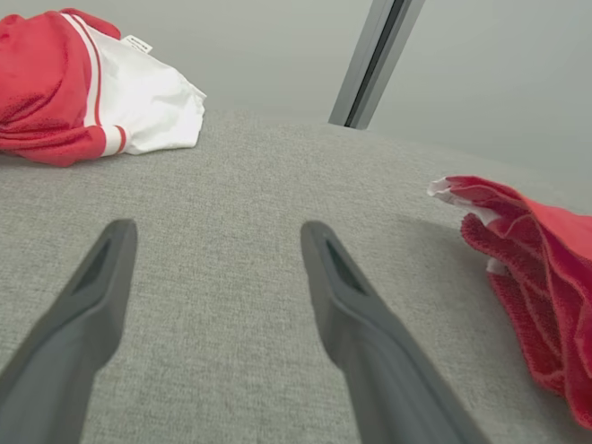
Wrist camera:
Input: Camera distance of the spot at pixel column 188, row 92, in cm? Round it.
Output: Somewhere near 35 cm.
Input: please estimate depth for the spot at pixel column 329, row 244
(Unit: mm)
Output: The camera is 97 mm from the spot at pixel column 329, row 244.
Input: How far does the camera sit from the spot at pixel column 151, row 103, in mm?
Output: Close to 307 mm.
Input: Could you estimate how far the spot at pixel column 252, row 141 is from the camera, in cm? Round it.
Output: The depth is 34 cm.
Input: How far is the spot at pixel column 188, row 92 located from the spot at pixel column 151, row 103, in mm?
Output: My estimate is 49 mm.
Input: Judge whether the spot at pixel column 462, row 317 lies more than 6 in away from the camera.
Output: yes
